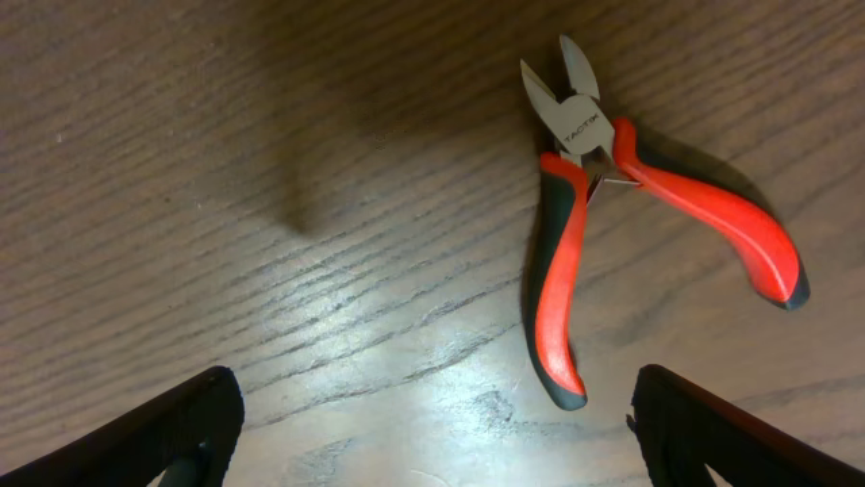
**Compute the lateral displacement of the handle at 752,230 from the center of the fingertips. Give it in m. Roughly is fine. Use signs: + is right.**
+0.09

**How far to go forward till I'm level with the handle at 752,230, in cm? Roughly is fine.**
4

